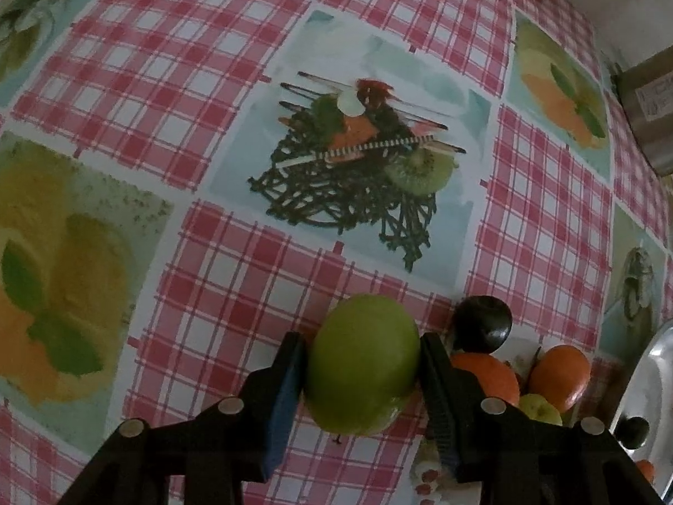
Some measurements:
Which lies at a shorter distance from the camera: the green apple seen at [535, 405] or the green fruit seen at [365, 350]? Answer: green fruit
Not the length, the width: how wide is the green fruit seen at [365, 350] (centimetres)? Roughly is fine. Answer: 3
